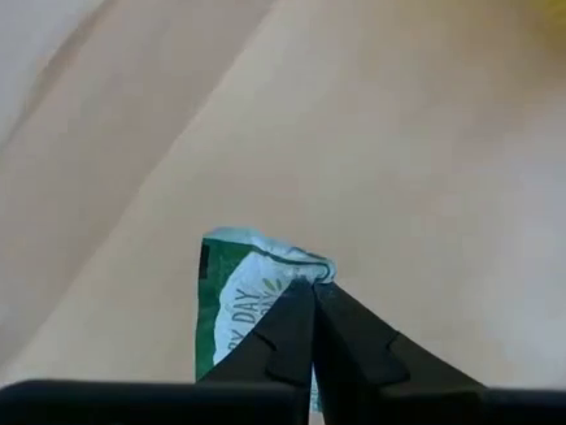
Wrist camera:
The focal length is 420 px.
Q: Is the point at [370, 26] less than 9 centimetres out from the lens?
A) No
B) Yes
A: A)
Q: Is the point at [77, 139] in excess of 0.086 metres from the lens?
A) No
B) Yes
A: B)
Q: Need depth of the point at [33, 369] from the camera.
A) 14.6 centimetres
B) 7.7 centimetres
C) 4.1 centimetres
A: A)
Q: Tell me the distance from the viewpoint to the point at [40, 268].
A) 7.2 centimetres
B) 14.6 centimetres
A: B)
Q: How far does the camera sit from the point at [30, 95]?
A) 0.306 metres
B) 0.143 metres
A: B)
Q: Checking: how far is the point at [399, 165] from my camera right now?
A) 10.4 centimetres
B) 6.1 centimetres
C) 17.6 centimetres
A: C)
